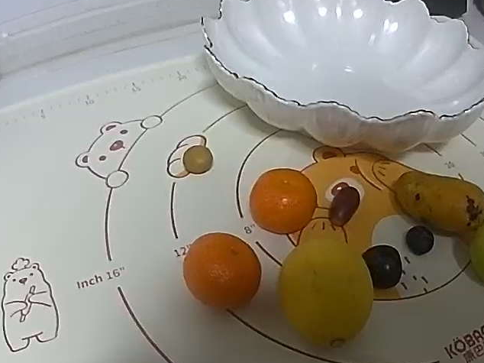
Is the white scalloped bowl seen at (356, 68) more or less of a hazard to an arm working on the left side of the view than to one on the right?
Less.
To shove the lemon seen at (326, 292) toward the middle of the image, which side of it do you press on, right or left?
Right.
